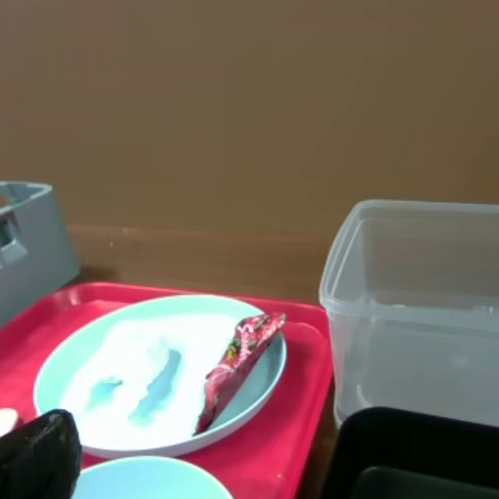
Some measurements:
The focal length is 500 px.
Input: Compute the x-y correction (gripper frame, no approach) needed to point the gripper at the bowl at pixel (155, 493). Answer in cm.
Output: Move 8.7 cm left and 15.2 cm down.
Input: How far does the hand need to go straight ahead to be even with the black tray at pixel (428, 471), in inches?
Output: 5.9 in ahead.
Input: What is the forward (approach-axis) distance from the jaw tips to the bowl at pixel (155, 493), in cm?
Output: Approx. 11.2 cm.
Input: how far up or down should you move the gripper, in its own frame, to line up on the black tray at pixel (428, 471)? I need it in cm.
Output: The gripper should go 17.8 cm down.
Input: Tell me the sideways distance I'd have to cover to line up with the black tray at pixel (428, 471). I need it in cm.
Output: 6.6 cm right.
